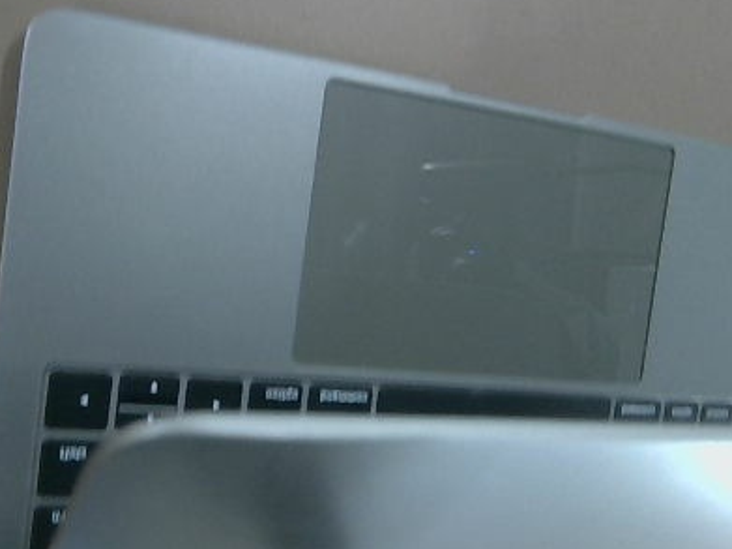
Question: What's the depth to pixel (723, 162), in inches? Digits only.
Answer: 13.1

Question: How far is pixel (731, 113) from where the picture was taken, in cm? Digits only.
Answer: 34.1

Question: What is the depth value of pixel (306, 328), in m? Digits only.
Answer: 0.260

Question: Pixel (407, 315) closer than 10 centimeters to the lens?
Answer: No

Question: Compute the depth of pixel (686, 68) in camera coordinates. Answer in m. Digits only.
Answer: 0.329

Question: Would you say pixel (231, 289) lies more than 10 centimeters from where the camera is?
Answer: Yes

